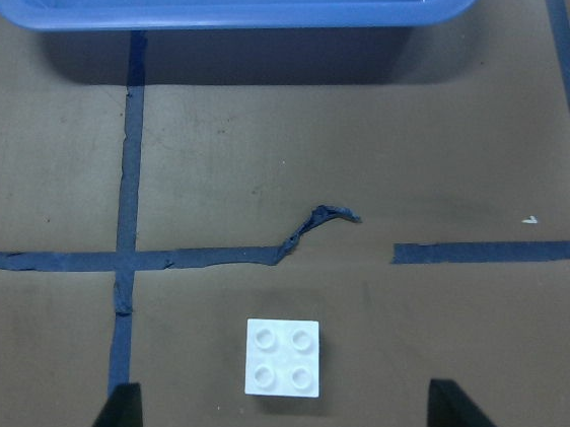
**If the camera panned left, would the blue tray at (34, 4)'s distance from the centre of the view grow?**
No.

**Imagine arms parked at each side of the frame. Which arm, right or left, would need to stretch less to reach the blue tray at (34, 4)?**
Left.

